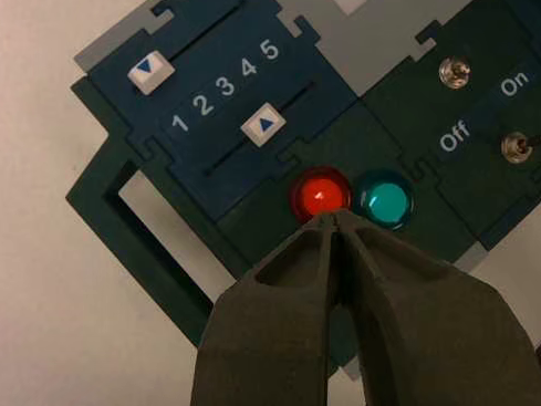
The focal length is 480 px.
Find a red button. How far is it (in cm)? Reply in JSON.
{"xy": [322, 187], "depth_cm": 23.9}
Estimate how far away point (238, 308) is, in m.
0.080
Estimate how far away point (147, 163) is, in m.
0.239
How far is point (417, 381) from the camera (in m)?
0.070
